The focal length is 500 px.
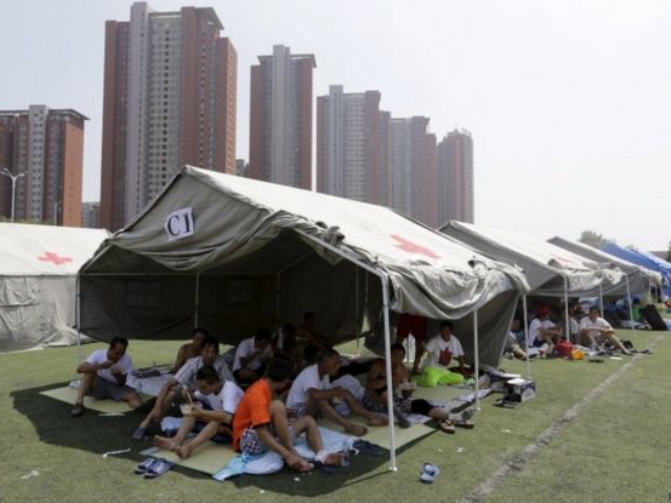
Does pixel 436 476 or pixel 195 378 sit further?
pixel 195 378

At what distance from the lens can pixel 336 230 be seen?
506 cm

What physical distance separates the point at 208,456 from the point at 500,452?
2.85 metres

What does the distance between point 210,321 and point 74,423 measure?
13.0 feet

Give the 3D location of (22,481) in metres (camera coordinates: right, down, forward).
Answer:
(-2.60, 1.92, 4.13)

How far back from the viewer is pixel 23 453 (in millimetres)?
4755

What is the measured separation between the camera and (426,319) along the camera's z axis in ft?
31.2

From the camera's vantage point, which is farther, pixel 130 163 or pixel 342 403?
pixel 130 163

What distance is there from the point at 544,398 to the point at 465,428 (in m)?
2.10

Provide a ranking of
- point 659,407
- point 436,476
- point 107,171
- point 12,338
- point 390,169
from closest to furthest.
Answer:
point 436,476 < point 659,407 < point 12,338 < point 107,171 < point 390,169

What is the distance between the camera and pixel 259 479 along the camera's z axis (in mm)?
4247

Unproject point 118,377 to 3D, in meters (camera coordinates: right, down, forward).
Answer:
(-2.86, 1.66, 6.58)

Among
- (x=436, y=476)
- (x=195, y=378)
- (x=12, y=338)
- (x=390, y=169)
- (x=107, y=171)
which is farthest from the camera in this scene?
(x=390, y=169)

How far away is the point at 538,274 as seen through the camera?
1107cm

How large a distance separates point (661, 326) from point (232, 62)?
32.9m

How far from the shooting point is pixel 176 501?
3.82 meters

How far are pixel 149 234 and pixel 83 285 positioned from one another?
254cm

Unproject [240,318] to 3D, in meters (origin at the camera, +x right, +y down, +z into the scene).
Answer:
(-1.91, 1.34, 10.09)

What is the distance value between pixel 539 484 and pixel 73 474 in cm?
398

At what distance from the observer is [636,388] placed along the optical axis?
8.03 metres

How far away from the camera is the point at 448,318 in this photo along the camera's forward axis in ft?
18.9

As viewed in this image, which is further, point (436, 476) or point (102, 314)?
point (102, 314)

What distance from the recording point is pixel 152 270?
8.71 metres
